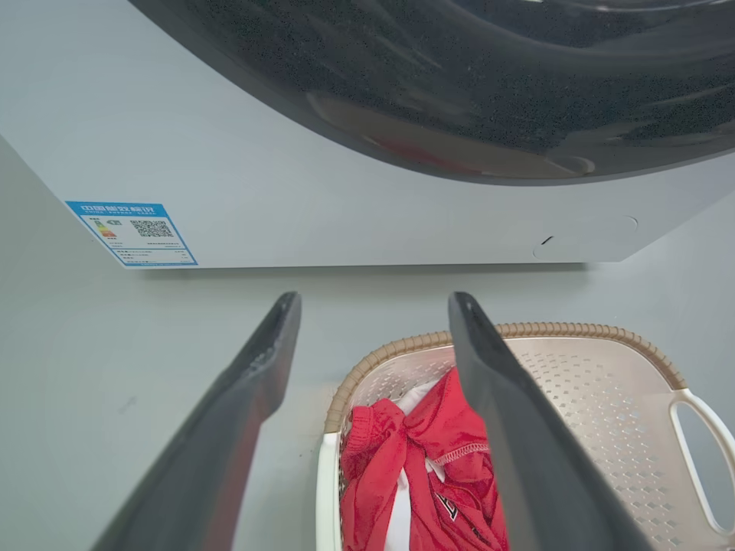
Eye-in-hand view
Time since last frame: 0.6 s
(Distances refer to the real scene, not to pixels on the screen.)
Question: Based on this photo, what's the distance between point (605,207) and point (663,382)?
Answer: 6.4 in

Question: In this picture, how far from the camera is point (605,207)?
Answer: 13.3 in

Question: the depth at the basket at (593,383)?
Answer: 13.8 in

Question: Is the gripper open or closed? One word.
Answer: Open

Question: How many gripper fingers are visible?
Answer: There are two gripper fingers visible.

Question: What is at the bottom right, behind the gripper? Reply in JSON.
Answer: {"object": "laundry basket"}

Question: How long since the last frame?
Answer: It has been 0.6 s since the last frame.

